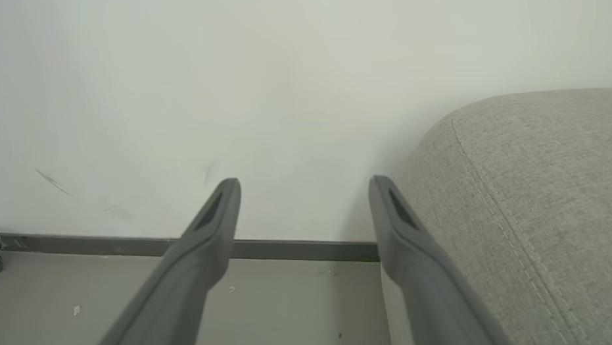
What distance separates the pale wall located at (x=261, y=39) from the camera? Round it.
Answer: about 33 centimetres
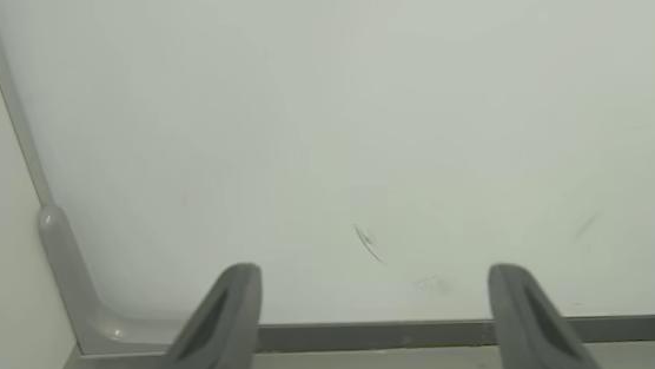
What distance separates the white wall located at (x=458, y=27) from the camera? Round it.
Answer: about 53 centimetres
